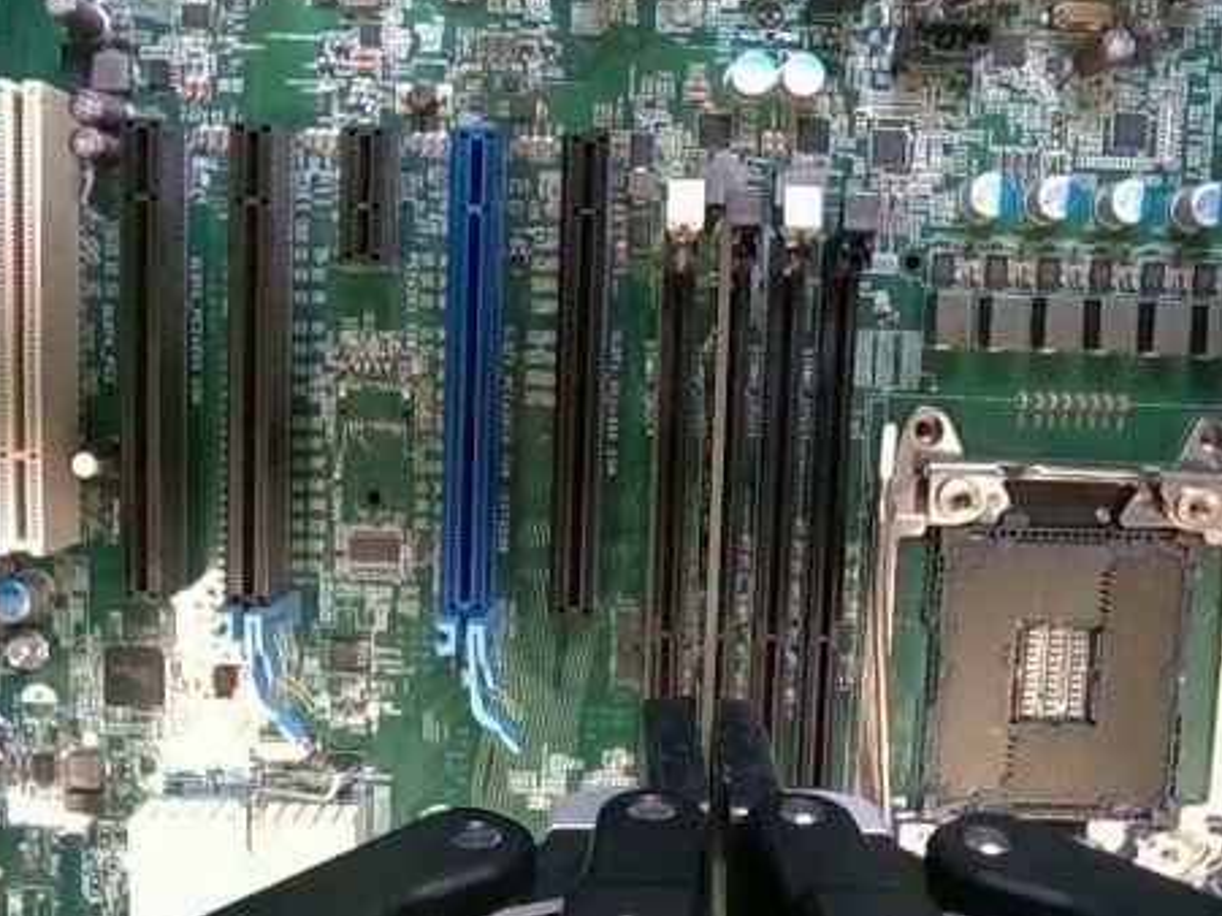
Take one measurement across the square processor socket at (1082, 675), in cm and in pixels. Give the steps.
True span ≈ 4.8 cm
Edge pixels: (939, 668), (1177, 681)
Apparent span = √((1177 − 939)² + (681 − 668)²) = 238 px
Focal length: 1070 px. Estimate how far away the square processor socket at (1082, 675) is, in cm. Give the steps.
Depth = focal length × true span ÷ apparent span = 1070 × 4.8 ÷ 238 = 21.6 cm
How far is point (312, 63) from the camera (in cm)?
20.1
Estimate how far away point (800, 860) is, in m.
0.100
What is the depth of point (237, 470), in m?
0.196
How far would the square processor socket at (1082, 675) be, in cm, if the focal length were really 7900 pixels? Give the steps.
Depth = focal length × true span ÷ apparent span = 7900 × 4.8 ÷ 238 = 159.3 cm
